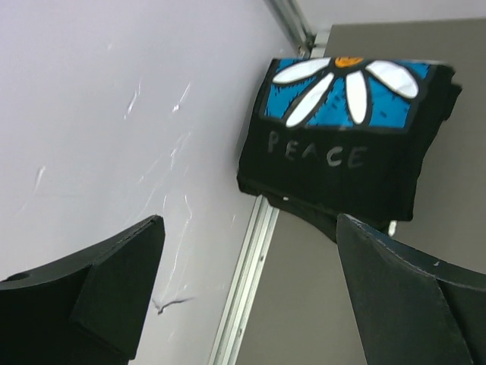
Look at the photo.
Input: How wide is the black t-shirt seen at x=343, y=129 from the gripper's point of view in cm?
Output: Around 22.7 cm
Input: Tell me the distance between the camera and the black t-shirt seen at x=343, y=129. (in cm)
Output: Around 36.4 cm
